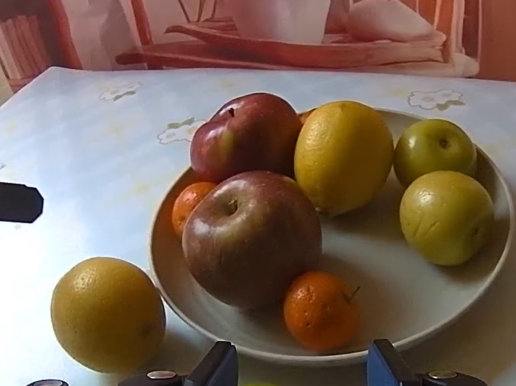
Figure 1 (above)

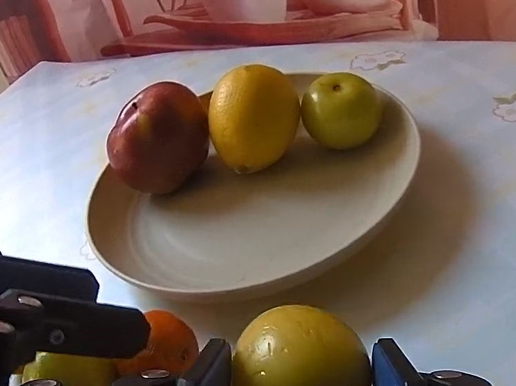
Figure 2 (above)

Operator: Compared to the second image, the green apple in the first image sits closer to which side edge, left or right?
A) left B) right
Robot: B)
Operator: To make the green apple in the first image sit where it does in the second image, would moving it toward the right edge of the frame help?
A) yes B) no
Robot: B)
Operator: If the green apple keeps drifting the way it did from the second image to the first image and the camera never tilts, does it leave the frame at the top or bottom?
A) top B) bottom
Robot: B)
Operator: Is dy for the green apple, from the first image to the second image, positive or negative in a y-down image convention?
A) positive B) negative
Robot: B)
